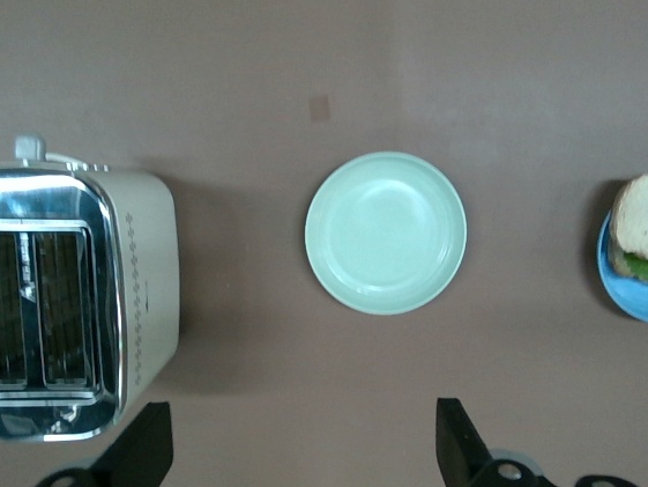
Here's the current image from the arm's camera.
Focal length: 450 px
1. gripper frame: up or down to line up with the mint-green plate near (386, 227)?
Move up.
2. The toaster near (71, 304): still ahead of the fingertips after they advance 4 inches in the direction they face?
Yes.
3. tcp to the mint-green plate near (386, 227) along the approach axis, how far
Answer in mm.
About 408 millimetres, forward only.
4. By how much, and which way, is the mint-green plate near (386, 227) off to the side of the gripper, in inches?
My estimate is 2.9 inches to the right.
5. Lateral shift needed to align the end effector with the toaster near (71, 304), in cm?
Close to 23.8 centimetres to the left.
